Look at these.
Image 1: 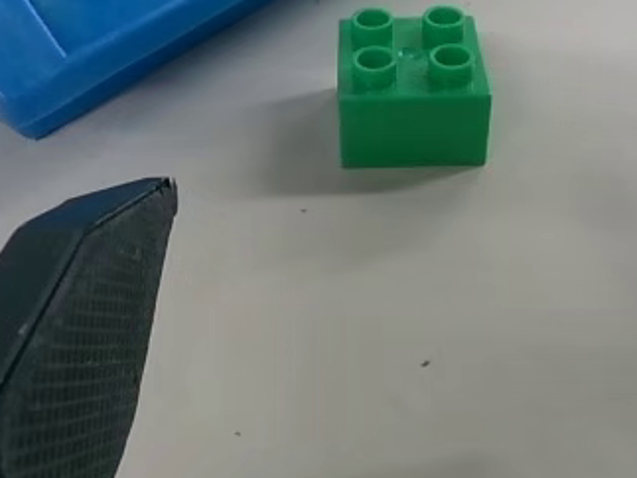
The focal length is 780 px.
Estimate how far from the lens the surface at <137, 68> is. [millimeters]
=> About 192 mm
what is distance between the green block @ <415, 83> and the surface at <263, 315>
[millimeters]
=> About 56 mm
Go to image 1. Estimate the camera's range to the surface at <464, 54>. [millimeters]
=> About 157 mm
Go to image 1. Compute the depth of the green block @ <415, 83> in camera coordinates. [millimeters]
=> About 158 mm
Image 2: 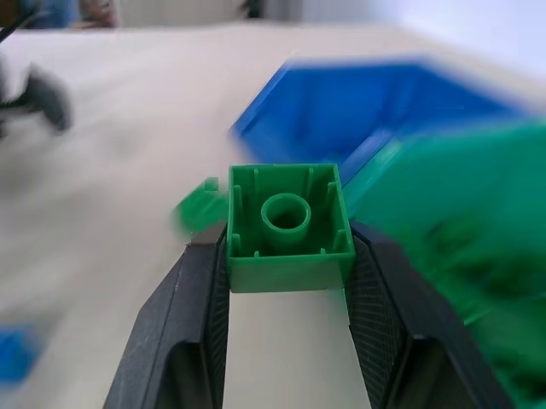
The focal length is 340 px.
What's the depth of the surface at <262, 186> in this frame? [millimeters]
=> About 99 mm
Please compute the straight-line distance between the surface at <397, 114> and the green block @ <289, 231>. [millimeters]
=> About 277 mm
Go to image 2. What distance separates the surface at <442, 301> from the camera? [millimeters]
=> About 63 mm
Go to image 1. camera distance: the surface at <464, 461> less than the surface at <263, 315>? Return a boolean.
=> True
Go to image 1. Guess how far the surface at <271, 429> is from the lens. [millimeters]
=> About 127 mm
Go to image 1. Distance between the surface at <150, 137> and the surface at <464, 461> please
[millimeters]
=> About 105 mm
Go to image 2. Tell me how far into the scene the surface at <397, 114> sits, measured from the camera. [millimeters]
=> About 320 mm
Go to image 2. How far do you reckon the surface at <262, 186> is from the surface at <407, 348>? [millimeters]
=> About 57 mm
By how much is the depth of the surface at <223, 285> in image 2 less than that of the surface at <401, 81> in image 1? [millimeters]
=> 85 mm
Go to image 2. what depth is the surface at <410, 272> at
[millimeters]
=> About 68 mm
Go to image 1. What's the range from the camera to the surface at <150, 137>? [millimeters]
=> About 183 mm
